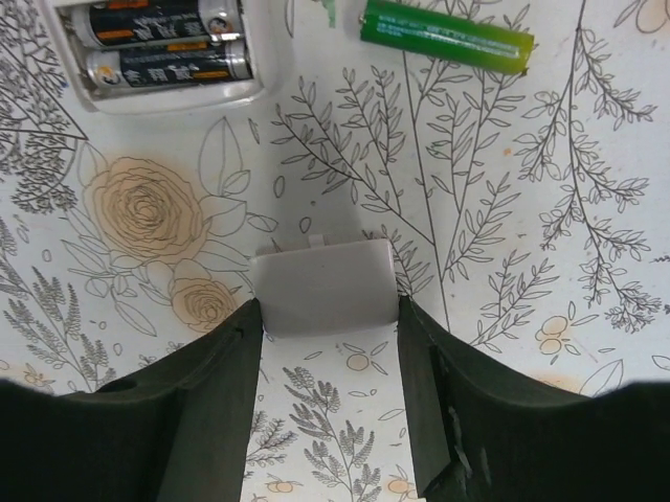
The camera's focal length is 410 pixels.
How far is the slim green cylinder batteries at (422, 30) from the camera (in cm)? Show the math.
Actual size ~ 4.2 cm
Edge pixels: (363, 17), (529, 56)
Size in the image = sqrt((529 - 363)**2 + (56 - 17)**2) = 171 px
Distance from the camera = focal length * actual size / size in the image = 410 * 4.2 / 171 = 10.1 cm
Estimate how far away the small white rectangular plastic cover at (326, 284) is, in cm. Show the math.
Actual size ~ 4.9 cm
Edge pixels: (255, 293), (394, 276)
Size in the image = sqrt((394 - 255)**2 + (293 - 276)**2) = 140 px
Distance from the camera = focal length * actual size / size in the image = 410 * 4.9 / 140 = 14.4 cm
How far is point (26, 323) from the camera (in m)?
0.168
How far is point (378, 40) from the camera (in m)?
0.103
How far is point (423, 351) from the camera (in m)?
0.107
